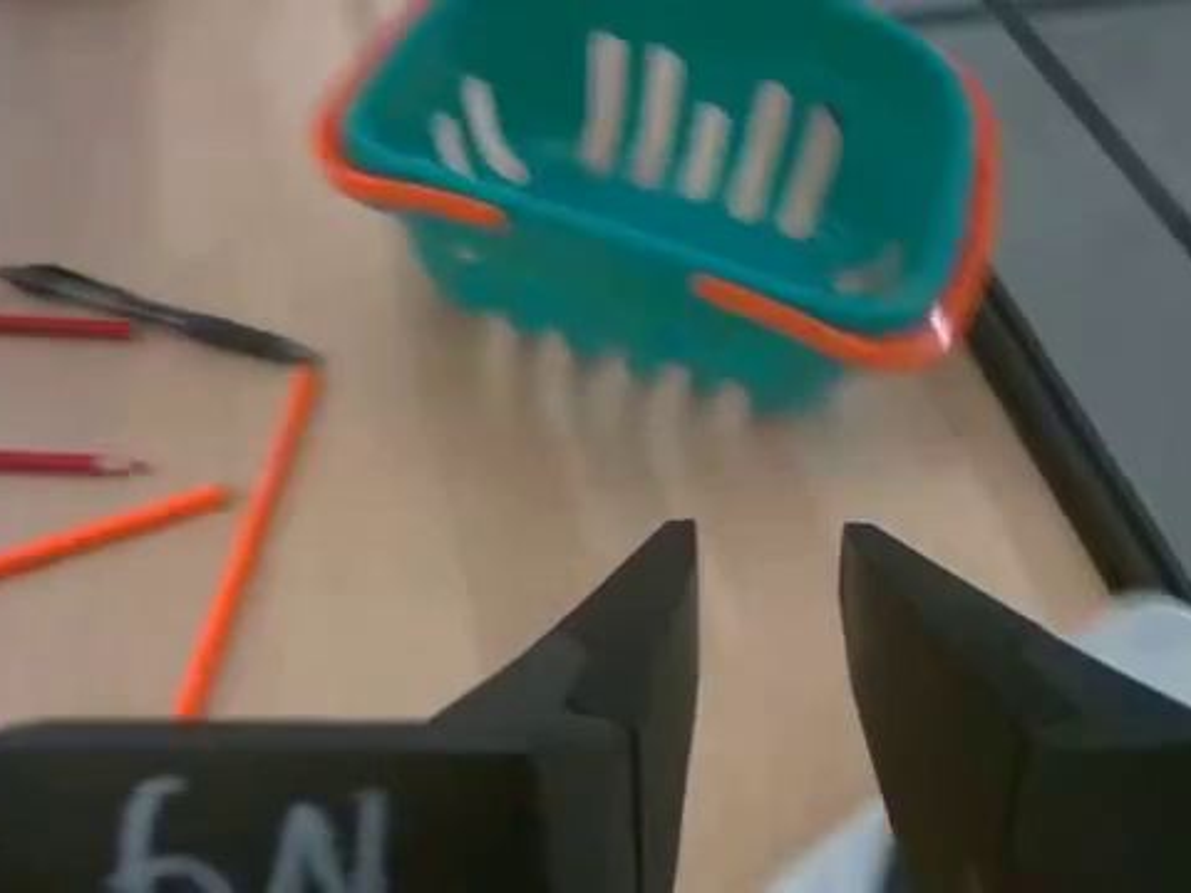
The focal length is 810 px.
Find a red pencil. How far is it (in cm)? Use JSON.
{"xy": [53, 467], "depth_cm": 29.7}
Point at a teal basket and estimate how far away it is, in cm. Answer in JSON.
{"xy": [681, 174], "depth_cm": 39.9}
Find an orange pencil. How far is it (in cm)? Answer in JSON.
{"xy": [152, 517], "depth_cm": 29.1}
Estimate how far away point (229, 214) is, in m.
0.36
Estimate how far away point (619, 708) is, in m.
0.06
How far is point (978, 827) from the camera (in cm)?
6.7
